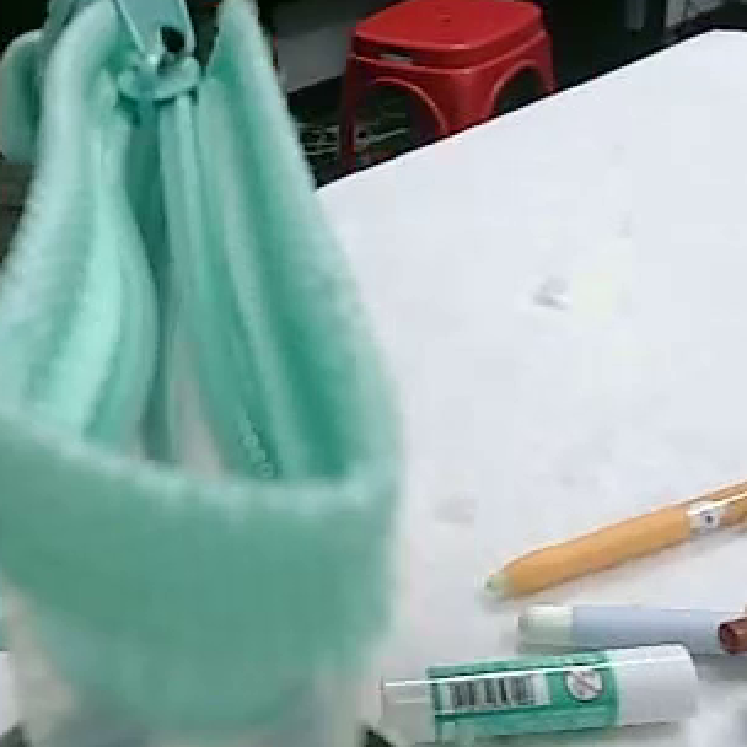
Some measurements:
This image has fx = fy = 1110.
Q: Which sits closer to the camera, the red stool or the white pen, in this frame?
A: The white pen
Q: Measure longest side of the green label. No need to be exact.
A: Around 48 mm
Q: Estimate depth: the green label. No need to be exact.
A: Around 291 mm
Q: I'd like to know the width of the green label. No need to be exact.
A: Around 19 mm
